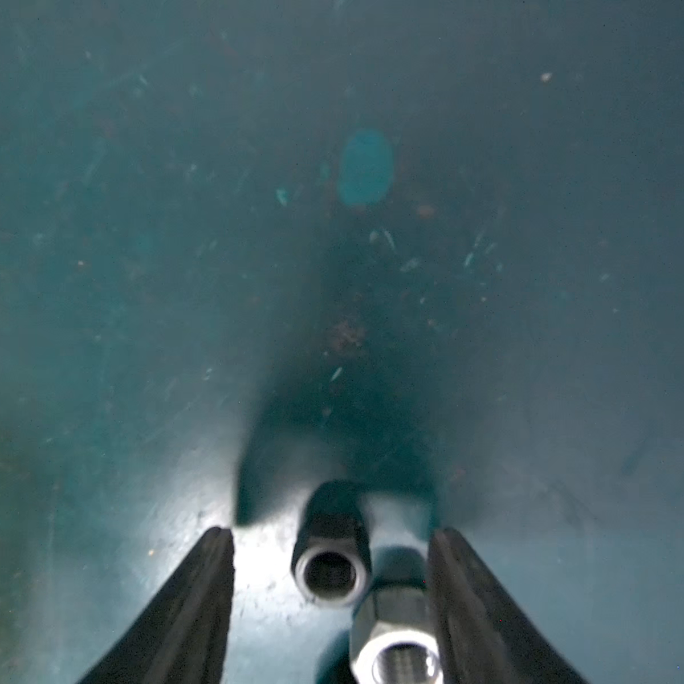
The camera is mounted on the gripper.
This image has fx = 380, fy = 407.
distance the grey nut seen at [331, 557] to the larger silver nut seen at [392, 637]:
2 cm
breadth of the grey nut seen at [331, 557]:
2 cm
